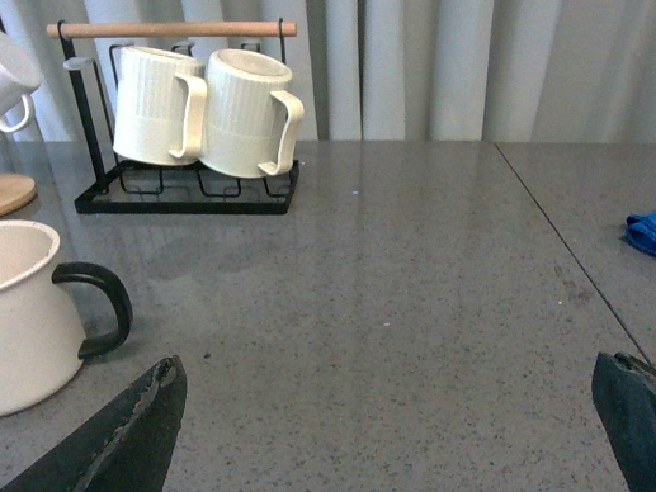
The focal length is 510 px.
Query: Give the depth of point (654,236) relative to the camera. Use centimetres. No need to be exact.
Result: 44 centimetres.
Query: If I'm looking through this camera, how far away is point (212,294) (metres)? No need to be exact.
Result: 0.40 metres.
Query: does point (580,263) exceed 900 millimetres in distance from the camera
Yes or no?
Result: No.
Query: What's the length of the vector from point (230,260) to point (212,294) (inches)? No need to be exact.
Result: 2 inches.
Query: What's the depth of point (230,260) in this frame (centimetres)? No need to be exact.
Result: 45 centimetres.
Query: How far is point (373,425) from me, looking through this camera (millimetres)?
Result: 284 millimetres.
